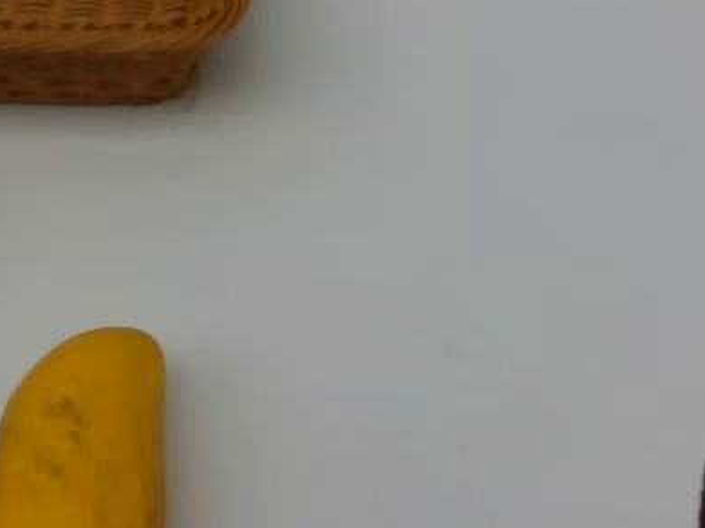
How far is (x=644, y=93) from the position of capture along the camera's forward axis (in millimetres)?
562

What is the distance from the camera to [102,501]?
1.143ft

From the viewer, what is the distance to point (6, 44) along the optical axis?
46.1 centimetres

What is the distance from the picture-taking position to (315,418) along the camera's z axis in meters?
0.43

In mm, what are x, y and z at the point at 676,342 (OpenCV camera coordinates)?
(134, 32, 461)

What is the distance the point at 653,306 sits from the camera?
1.553 feet

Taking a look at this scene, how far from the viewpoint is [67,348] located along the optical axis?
397mm

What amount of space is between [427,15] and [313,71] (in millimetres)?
79

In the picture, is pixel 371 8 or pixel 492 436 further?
pixel 371 8

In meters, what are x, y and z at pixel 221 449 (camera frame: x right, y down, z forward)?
(-0.050, 0.071, 0.418)

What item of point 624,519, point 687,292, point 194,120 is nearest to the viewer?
point 624,519

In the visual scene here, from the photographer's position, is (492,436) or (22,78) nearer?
(492,436)

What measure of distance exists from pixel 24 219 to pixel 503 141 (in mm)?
230

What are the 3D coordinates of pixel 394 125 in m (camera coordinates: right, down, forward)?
(0.021, -0.068, 0.537)

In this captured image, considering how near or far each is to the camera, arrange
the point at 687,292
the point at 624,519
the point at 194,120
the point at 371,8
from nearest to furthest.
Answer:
the point at 624,519 → the point at 687,292 → the point at 194,120 → the point at 371,8

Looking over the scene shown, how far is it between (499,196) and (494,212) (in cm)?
1.1

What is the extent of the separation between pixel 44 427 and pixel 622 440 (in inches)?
8.59

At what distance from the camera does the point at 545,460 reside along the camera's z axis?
42.3 centimetres

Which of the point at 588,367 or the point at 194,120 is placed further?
the point at 194,120

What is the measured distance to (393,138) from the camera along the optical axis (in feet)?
1.74

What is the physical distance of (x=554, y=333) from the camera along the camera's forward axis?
461 mm

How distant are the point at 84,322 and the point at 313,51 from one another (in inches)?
7.98

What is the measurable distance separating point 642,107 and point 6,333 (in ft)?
1.07
